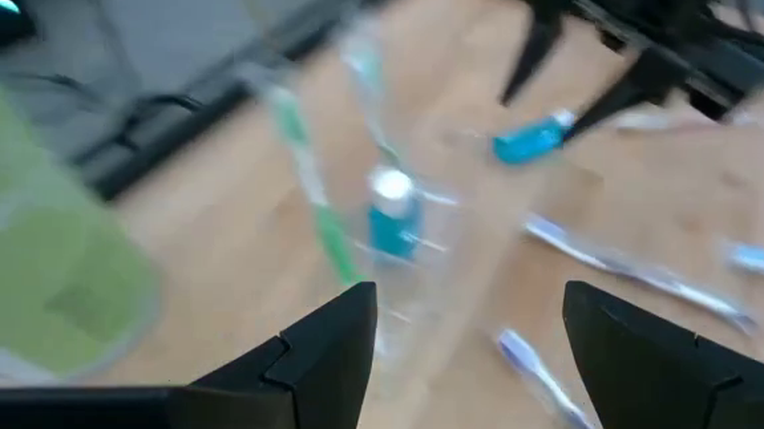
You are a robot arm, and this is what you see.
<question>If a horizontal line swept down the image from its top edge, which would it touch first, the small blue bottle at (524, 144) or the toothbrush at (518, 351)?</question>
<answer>the small blue bottle</answer>
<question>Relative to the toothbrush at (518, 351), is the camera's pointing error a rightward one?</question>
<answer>no</answer>
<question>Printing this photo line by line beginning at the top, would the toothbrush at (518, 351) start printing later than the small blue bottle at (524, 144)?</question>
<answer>yes</answer>
